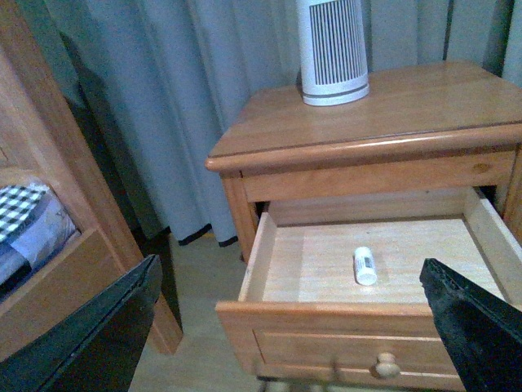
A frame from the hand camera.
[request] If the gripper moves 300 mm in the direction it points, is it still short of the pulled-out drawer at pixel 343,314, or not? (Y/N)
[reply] N
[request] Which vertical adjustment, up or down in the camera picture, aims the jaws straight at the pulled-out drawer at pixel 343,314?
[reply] Camera frame says down.
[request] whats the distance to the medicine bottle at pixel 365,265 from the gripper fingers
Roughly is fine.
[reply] Approximately 433 mm.
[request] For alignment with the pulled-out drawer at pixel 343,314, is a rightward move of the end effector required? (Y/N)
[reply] Y
